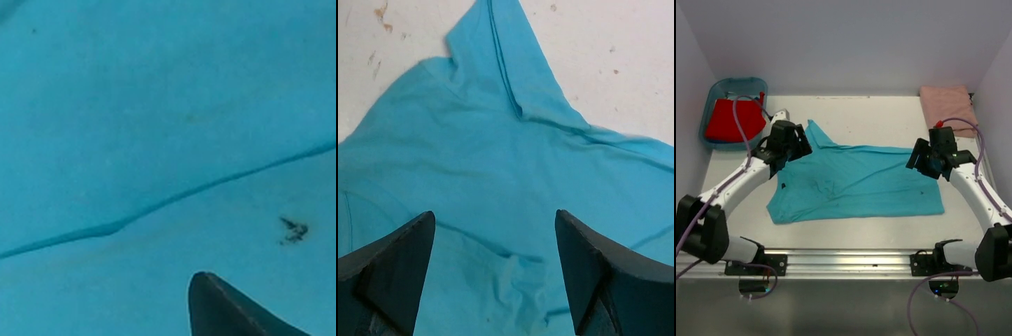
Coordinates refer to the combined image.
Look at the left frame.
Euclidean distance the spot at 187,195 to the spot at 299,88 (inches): 2.3
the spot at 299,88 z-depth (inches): 9.5
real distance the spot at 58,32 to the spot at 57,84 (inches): 0.8
